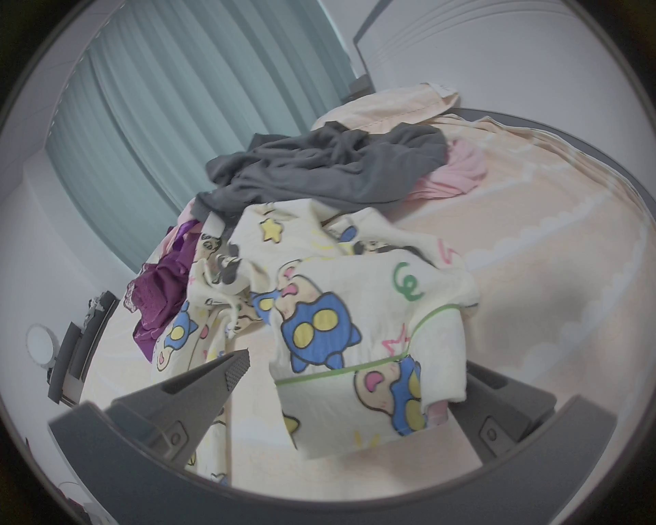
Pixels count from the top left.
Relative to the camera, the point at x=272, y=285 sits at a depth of 12.1 cm.
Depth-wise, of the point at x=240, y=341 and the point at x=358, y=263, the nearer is the point at x=358, y=263.
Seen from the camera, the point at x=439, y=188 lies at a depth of 15.4 cm.
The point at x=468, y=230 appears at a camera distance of 12.0 cm.
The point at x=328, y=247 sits 12.3 cm from the camera.
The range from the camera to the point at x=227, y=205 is 15.6 cm.
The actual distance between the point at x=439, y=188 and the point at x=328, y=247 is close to 13.4 cm.
